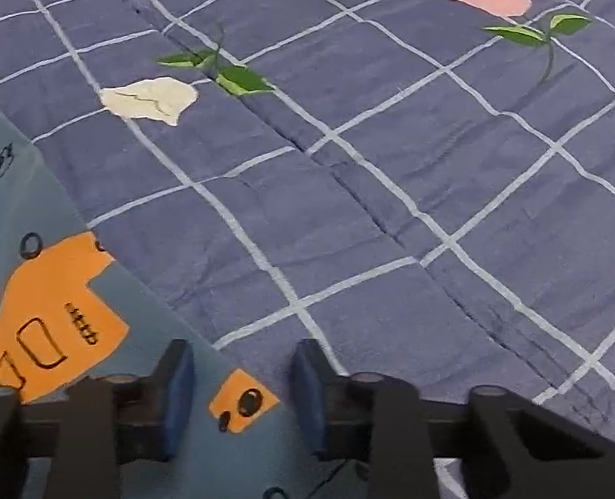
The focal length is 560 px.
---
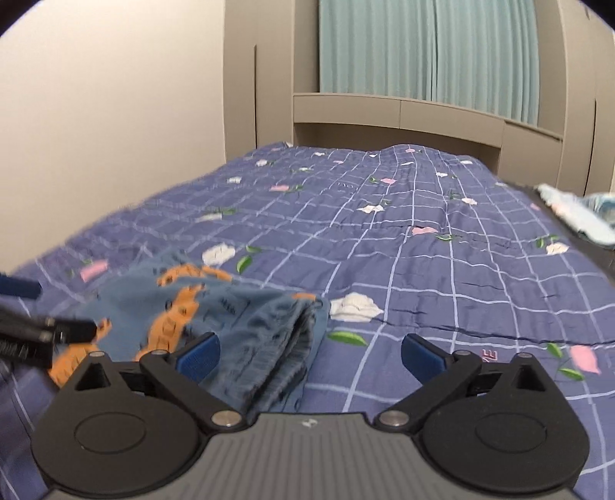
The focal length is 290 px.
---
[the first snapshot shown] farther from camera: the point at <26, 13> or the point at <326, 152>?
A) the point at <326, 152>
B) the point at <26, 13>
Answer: B
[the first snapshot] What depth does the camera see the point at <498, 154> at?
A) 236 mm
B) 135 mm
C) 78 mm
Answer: A
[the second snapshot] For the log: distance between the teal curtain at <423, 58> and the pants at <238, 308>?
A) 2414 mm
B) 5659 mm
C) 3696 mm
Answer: A
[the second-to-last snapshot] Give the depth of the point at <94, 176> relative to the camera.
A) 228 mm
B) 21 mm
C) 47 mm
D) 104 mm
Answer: A
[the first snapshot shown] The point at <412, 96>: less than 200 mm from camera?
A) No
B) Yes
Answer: A
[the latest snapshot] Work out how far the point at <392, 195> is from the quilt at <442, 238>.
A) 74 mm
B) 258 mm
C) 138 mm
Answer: B
